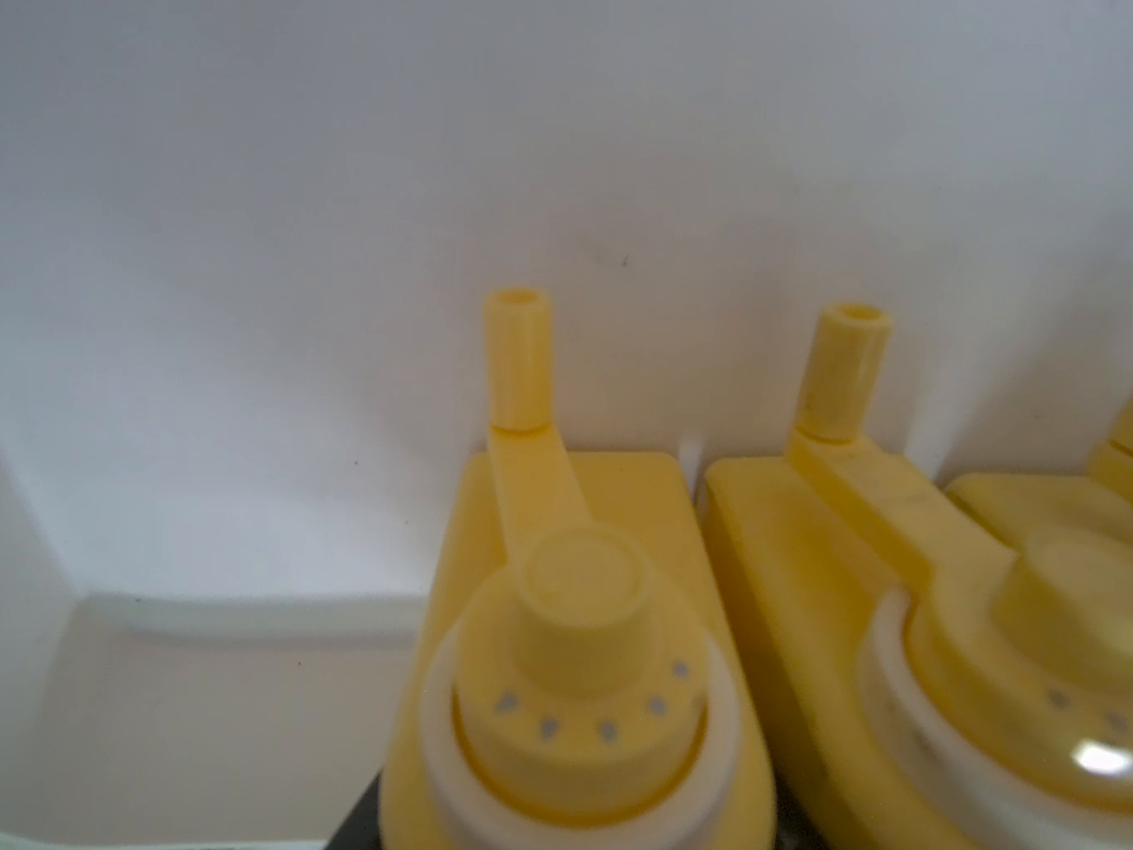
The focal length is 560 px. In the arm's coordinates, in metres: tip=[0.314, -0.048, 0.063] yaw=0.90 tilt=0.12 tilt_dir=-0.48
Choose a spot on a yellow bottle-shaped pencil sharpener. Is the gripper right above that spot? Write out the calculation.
Yellow bottle-shaped pencil sharpener: pixel (994, 708)
Going straight down, the gripper lands at: (575, 553)
Offset right in the image ~ 0.042 m
Offset up in the image ~ 0.041 m (as if seen from straight overhead; perspective puts the point's pixel below the landing spot)
Image right, in the arm's axes = (cos(yaw), sin(yaw)) = (cos(0.90), sin(0.90)) = (0.622, 0.783)
Image up, in the arm's axes = (-sin(yaw), cos(yaw)) = (-0.783, 0.622)
Move = offset right * image right + offset up * image up = 0.042 * (0.622, 0.783) + 0.041 * (-0.783, 0.622) = (-0.006, 0.058) m
New position = tip + move = (0.314, -0.048) + (-0.006, 0.058) = (0.308, 0.010) m
Length of the move = sqrt((-0.006)**2 + 0.058**2) = 0.058 m
Lined up (within 0.02 m)? 0.058 >= 0.02, so no
